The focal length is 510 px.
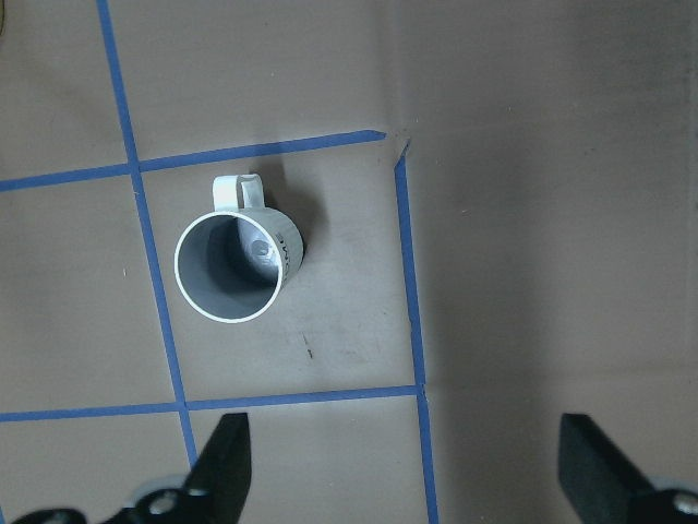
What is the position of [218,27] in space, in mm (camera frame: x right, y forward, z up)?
(-117, 425, 195)

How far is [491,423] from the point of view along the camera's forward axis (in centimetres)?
47.9

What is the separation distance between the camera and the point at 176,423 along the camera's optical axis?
0.510m

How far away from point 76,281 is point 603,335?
491 millimetres

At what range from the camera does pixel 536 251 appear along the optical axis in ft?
1.450

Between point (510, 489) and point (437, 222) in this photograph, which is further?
point (510, 489)

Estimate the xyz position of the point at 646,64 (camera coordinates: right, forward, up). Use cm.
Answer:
(22.8, 40.3, 15.6)

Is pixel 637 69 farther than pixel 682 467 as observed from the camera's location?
No

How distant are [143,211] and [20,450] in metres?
0.299

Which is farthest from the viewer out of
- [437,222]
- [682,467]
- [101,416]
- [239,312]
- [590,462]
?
[101,416]

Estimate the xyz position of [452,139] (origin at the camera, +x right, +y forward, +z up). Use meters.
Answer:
(0.079, 0.428, 0.103)

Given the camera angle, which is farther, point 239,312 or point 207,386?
point 207,386

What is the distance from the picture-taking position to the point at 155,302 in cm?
48.6

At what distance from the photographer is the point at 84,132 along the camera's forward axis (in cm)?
45.6

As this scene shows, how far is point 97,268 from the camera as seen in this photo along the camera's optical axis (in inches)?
19.00

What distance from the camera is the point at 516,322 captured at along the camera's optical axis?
0.457 meters

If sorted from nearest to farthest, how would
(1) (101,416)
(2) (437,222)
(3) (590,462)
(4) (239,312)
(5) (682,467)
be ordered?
(3) (590,462)
(4) (239,312)
(2) (437,222)
(5) (682,467)
(1) (101,416)

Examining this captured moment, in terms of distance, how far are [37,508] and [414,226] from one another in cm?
50.6

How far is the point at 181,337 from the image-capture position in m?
0.491

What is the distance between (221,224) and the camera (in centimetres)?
43.3

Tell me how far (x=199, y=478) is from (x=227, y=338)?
1.281ft

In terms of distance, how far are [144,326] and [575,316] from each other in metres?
0.401

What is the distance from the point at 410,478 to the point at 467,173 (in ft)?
0.977
